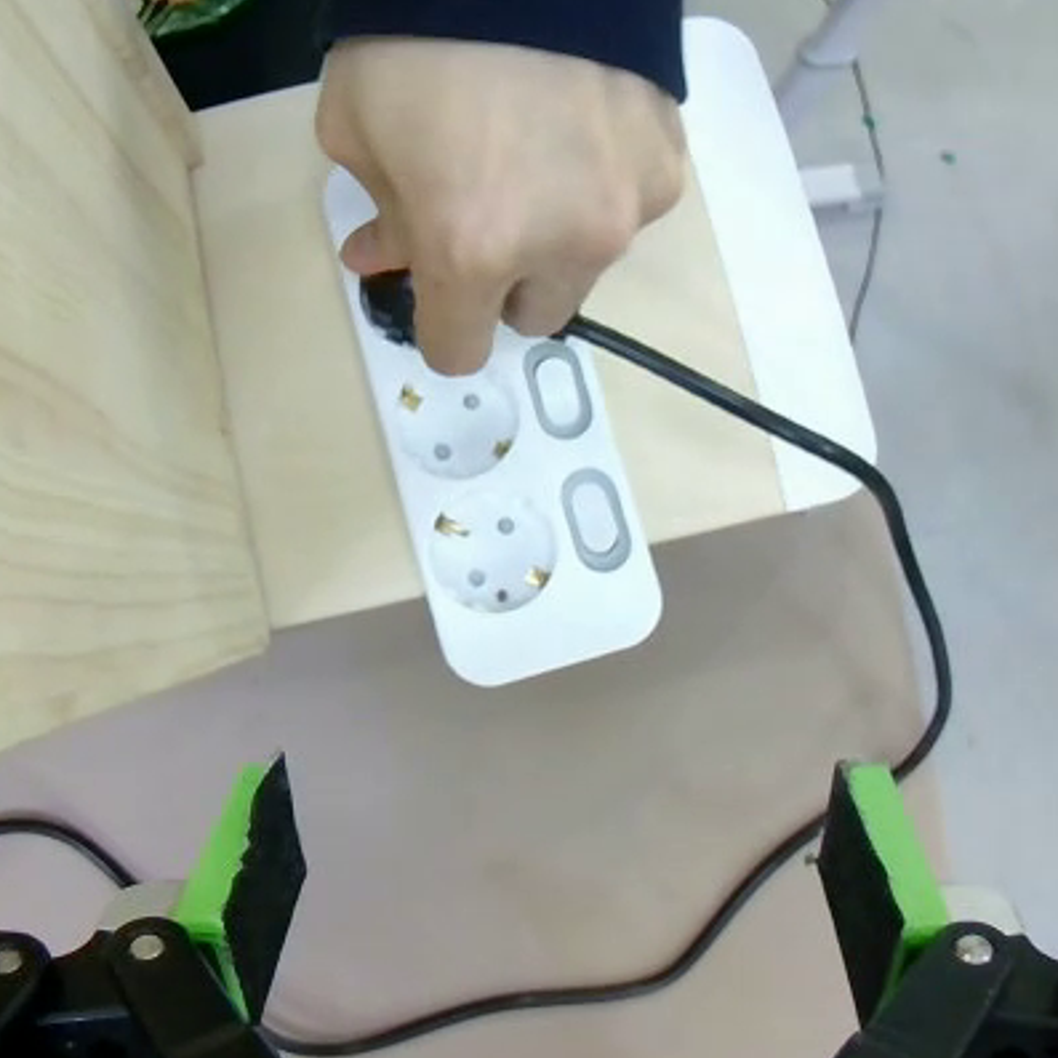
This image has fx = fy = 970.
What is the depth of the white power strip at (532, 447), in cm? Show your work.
Real span ≈ 6.7 cm
Edges: (398, 484), (609, 427)
Span in pixels = √((609 − 398)² + (484 − 427)²) = 219 px
Distance from the camera = focal length × real span / span in pixels = 970 × 6.7 / 219 = 29.7 cm
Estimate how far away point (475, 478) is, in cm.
29.2
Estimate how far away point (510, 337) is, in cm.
29.6
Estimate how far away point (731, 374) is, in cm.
34.1
